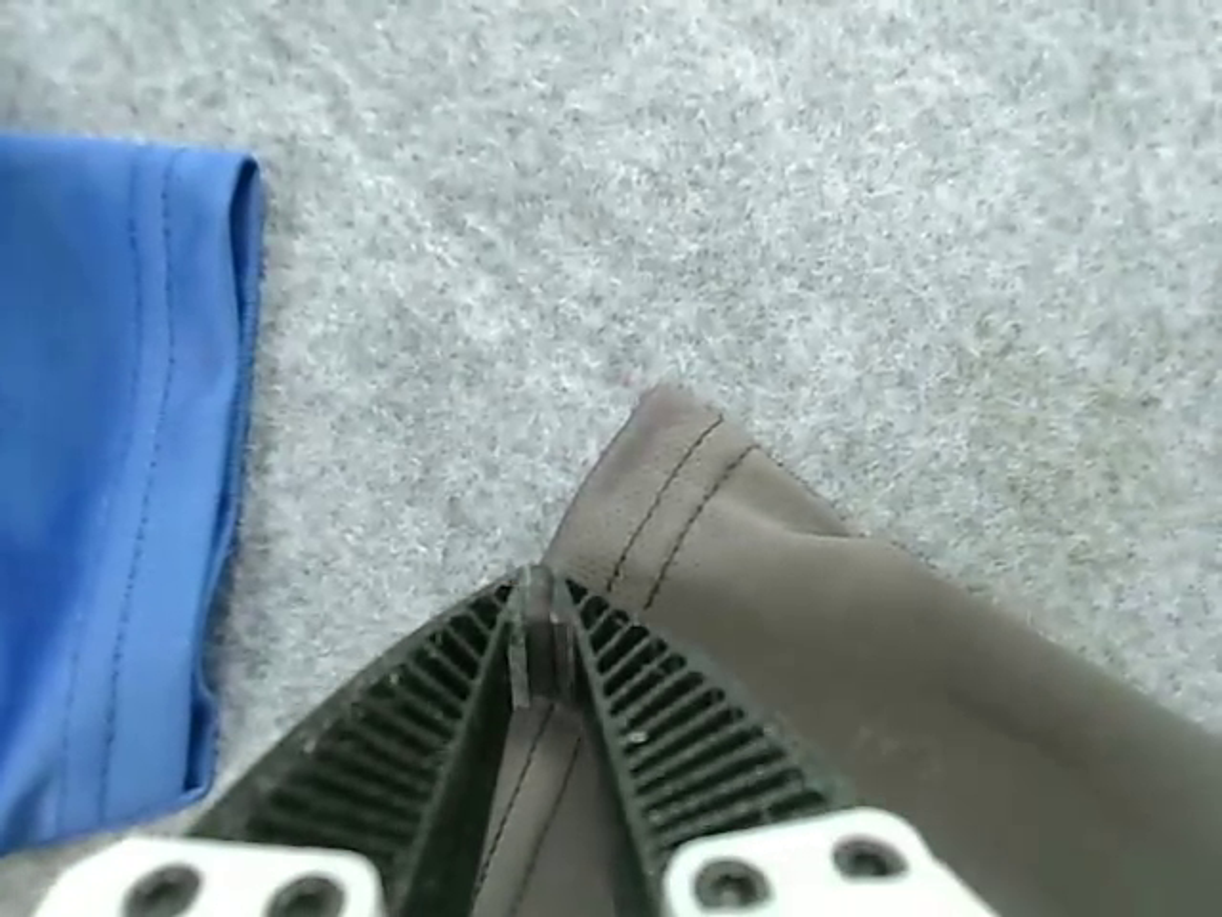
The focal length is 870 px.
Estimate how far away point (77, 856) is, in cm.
13.8
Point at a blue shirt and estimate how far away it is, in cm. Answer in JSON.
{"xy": [105, 459], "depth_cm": 13.3}
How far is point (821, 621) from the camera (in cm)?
13.8
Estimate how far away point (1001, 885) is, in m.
0.142
